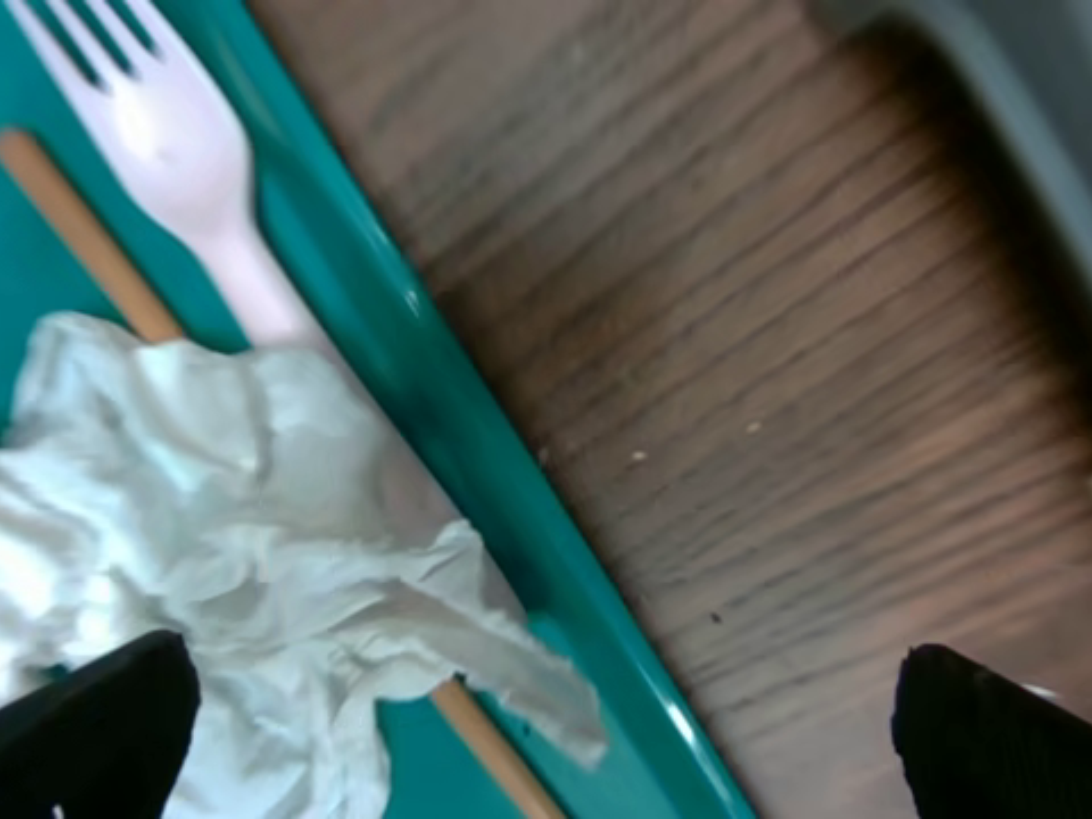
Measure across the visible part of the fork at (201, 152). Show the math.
Actual size ≈ 2.5 cm
Opposite edges: (132, 198), (243, 126)
Size in the image = √((243 − 132)² + (198 − 126)²) = 132 px
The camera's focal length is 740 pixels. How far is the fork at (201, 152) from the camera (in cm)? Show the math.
Distance from the camera = focal length × actual size ÷ size in the image = 740 × 2.5 ÷ 132 = 14.0 cm
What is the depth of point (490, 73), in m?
0.144
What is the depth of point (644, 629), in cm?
16.8
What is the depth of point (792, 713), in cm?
17.3
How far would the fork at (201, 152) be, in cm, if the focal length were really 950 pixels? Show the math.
Distance from the camera = focal length × actual size ÷ size in the image = 950 × 2.5 ÷ 132 = 18.0 cm
